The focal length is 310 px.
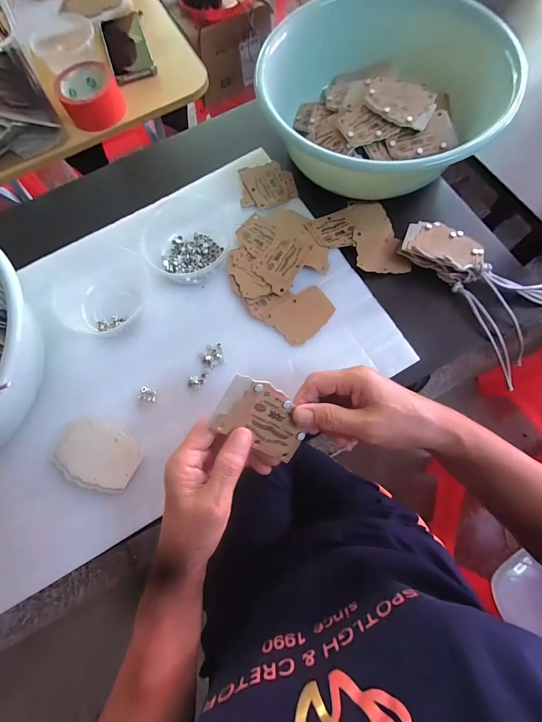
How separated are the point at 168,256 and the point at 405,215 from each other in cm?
32.0

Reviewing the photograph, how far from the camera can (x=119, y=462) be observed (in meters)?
0.337

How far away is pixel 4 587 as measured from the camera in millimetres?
321

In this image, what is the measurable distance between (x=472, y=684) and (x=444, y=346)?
32.1 centimetres

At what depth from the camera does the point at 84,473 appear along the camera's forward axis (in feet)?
1.094

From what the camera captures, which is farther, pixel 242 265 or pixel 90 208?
pixel 90 208

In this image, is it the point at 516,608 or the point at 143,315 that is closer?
the point at 143,315

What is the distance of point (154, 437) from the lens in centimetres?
34.6

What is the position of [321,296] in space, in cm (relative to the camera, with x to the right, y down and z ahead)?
(6.2, -8.0, 38.2)

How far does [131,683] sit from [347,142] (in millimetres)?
595

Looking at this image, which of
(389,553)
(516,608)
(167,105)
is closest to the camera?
(389,553)

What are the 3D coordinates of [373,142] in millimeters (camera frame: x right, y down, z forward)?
(132, -281, 400)

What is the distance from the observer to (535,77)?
1.575ft

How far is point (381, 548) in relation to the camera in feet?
1.187

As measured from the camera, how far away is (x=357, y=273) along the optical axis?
389 millimetres

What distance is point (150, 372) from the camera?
0.374 metres

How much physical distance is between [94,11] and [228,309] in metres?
0.756

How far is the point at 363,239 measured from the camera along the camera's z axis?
401 millimetres

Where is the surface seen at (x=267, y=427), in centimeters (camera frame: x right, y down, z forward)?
(-0.3, 5.8, 27.1)

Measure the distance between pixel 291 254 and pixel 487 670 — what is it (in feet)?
1.254

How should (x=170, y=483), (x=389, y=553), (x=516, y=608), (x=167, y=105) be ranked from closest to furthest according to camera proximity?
(x=170, y=483)
(x=389, y=553)
(x=516, y=608)
(x=167, y=105)

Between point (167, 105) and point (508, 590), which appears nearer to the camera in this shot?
point (508, 590)

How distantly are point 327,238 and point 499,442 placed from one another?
0.953ft
